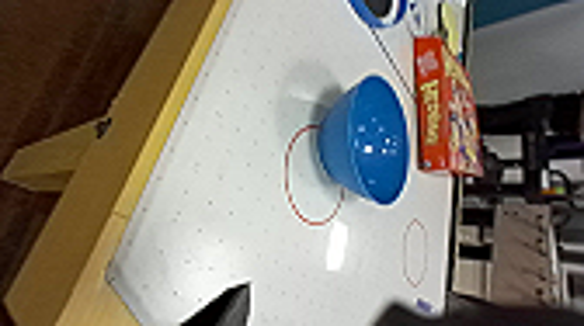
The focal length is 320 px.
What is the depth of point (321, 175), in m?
0.407
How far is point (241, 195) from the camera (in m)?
0.306
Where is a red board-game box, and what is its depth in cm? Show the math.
Location: (446, 109)
Edge pixels: (439, 41), (452, 172)
Apparent size = sqrt((452 - 439)**2 + (172 - 41)**2) = 132 px
Actual size ~ 26.7 cm
Distance = focal length * actual size / apparent size = 320 * 26.7 / 132 = 64.7 cm
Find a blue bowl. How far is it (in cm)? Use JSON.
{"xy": [363, 143], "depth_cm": 45.8}
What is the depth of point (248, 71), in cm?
32.3
